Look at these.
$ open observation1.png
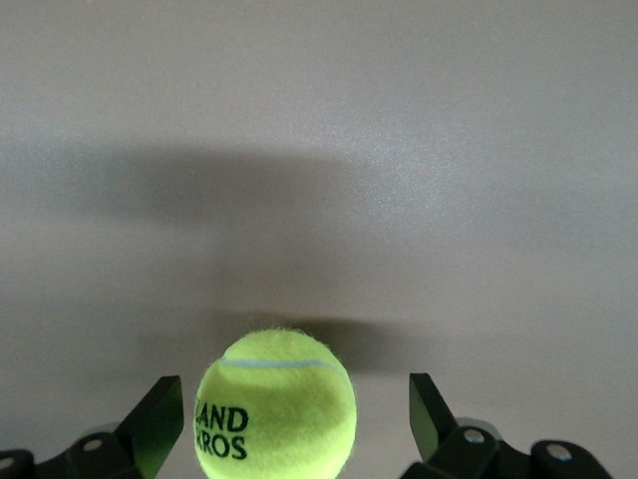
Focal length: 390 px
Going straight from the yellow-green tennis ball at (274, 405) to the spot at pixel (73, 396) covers 12.0 cm.
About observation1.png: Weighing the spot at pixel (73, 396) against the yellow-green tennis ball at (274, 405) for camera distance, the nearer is the yellow-green tennis ball at (274, 405).
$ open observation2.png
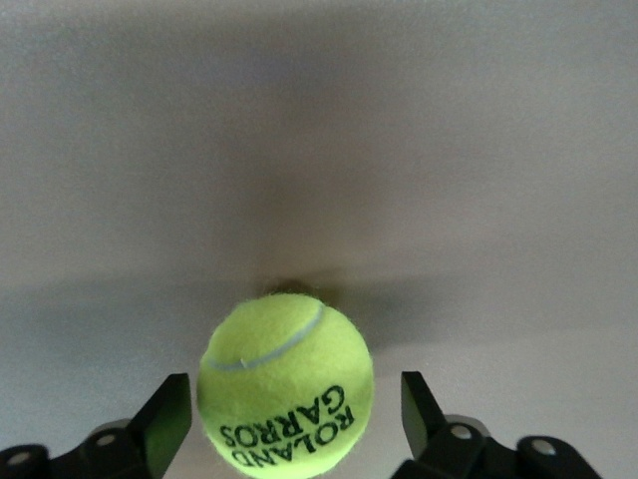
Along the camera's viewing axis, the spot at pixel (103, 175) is 13.8 cm out.
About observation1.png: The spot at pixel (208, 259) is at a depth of 17.9 cm.
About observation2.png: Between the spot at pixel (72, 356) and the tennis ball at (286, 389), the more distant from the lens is the spot at pixel (72, 356).
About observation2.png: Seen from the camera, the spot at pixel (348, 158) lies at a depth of 13.3 cm.
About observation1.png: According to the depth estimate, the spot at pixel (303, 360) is 14.5 cm from the camera.
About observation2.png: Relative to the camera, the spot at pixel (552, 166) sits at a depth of 13.3 cm.
